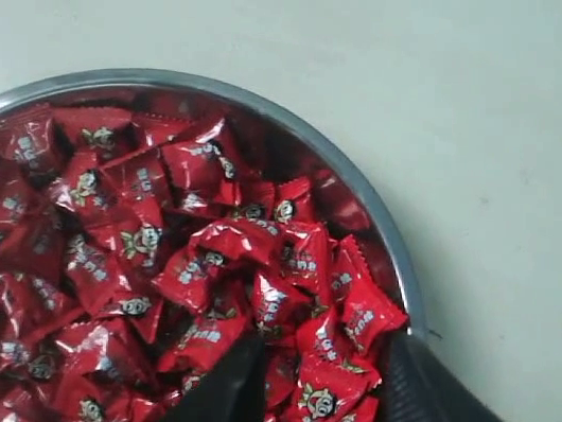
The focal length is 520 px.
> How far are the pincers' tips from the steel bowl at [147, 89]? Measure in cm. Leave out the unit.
15.7
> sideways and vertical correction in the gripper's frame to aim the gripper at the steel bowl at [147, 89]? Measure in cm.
7.5 to the left and 5.0 up
